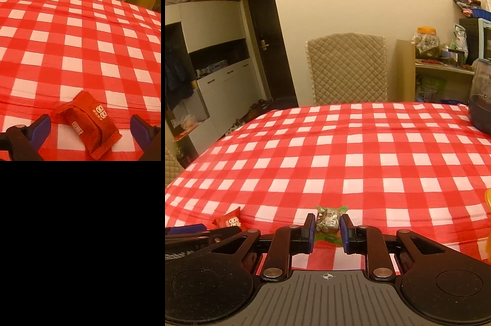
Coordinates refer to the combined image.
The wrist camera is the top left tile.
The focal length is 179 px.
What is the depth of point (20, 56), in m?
0.229
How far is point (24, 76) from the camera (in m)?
0.205
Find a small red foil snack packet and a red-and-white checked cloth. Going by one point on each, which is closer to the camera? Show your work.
Small red foil snack packet: pixel (89, 126), depth ~ 16.1 cm
Red-and-white checked cloth: pixel (72, 37), depth ~ 28.7 cm
Depths: 16.1 < 28.7
Closer: small red foil snack packet
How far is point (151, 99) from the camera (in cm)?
23.4
